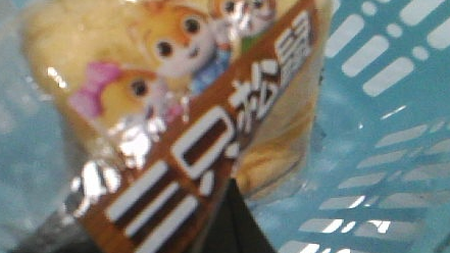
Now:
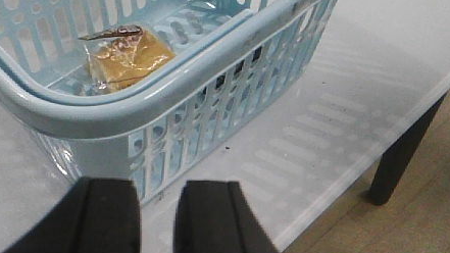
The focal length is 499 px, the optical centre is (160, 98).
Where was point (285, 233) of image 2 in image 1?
out of view
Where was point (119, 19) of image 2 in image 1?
hidden
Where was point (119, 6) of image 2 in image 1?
hidden
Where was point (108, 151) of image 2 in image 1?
out of view
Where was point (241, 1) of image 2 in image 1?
hidden
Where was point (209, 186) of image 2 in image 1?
on the gripper
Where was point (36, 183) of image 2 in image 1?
out of view
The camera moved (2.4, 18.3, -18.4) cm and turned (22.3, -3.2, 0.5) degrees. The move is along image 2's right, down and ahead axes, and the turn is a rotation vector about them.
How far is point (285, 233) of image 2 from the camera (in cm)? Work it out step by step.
Match in image 1: out of view, so can't triangulate
Estimated depth ~ 39.8 cm
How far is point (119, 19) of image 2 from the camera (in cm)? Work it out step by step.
Match in image 1: hidden, so can't triangulate
Estimated depth ~ 53.0 cm
